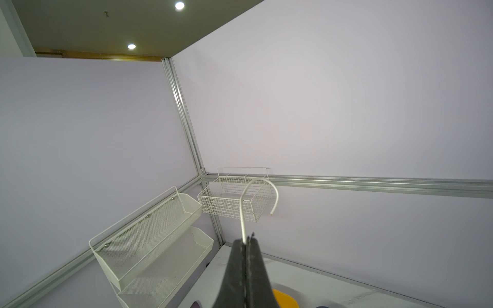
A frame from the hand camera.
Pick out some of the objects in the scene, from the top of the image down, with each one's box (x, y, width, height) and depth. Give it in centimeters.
white wire basket: [89, 187, 113, 103]; 59.0 cm
white wire basket: [117, 227, 96, 81]; 66.0 cm

